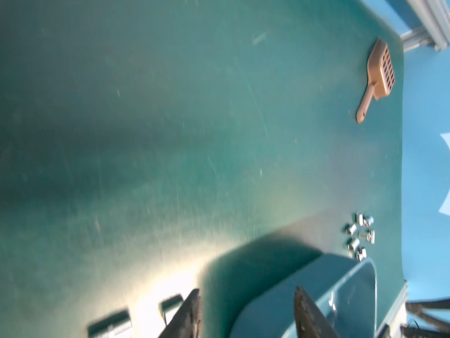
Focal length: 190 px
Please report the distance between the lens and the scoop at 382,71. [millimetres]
around 368 millimeters
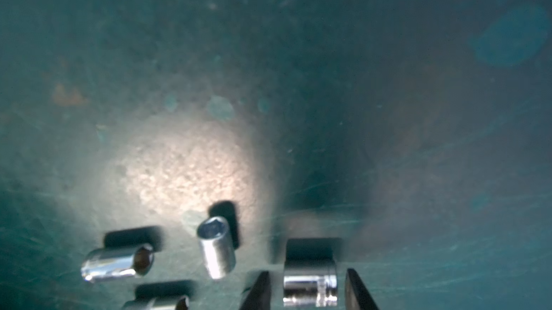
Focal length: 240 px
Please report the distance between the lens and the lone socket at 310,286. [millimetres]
around 90 millimeters
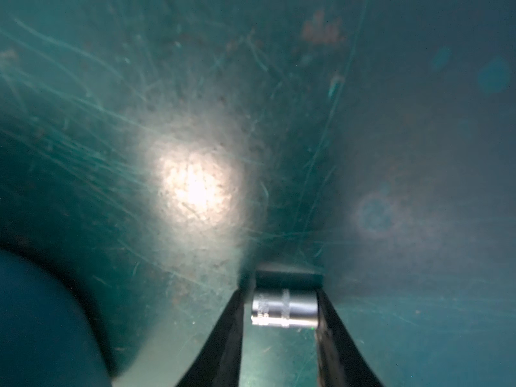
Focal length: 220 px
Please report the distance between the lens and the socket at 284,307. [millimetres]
around 84 millimeters
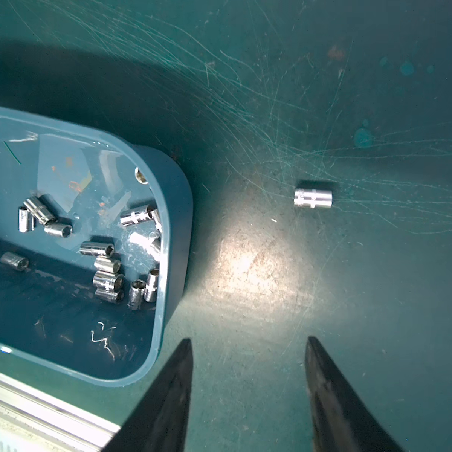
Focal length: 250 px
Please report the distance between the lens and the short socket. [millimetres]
around 177 millimeters
